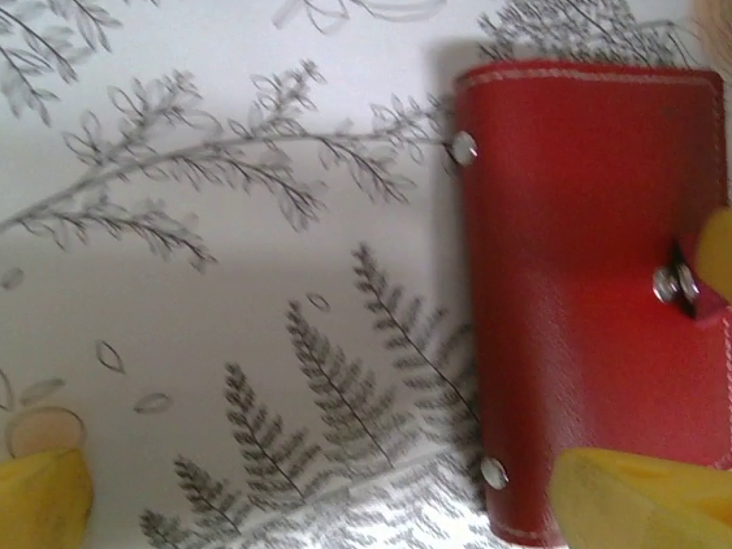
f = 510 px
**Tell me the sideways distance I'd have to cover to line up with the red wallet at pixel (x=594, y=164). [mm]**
57 millimeters right

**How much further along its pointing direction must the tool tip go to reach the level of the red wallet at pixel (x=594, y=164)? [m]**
approximately 0.043 meters

